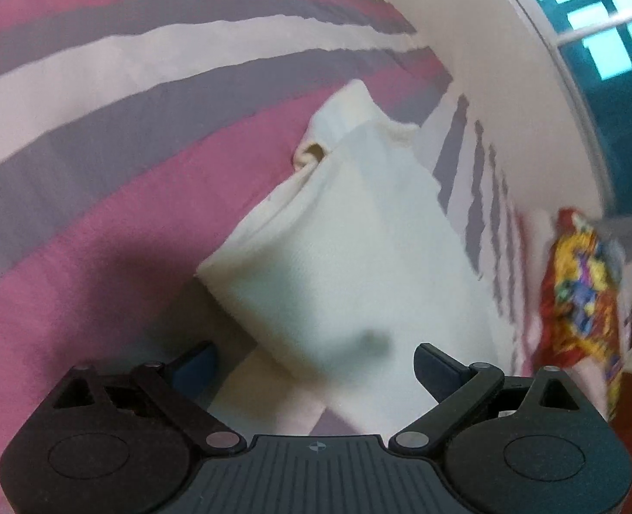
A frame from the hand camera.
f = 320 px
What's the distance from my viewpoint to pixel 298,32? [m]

0.283 m

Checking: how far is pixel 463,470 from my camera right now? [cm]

4.6 cm

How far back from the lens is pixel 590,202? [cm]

90.4 cm

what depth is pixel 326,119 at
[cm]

24.1 cm

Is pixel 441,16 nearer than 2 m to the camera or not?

yes

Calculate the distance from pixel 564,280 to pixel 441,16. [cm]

90.3 cm

